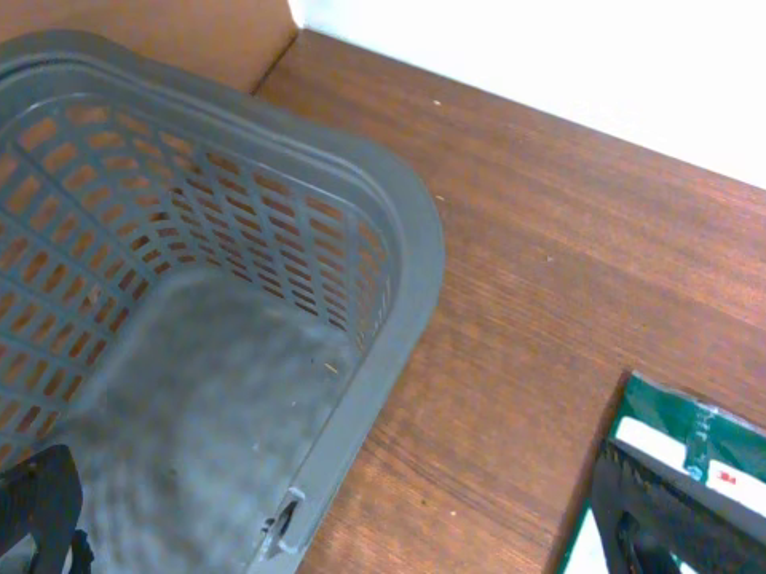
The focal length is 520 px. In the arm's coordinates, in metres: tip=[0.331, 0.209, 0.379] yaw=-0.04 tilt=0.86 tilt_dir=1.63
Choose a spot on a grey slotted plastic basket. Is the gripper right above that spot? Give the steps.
Grey slotted plastic basket: pixel (136, 260)
Going straight down, the gripper lands at: (384, 501)
Gap right in the picture ~ -0.221 m
Gap up in the picture ~ 0.202 m
Picture right, in the arm's axes = (cos(yaw), sin(yaw)) = (cos(-0.04), sin(-0.04)) = (0.999, -0.040)
Picture up, in the arm's axes = (-sin(yaw), cos(yaw)) = (0.040, 0.999)
Move = gap right * picture right + gap up * picture up = -0.221 * (0.999, -0.040) + 0.202 * (0.040, 0.999) = (-0.213, 0.211) m
Target = tip + move = (0.331, 0.209) + (-0.213, 0.211) = (0.118, 0.420) m
Distance to move = sqrt((-0.213)**2 + 0.211**2) = 0.300 m
Lined up (within 0.02 m)? 0.300 >= 0.02, so no
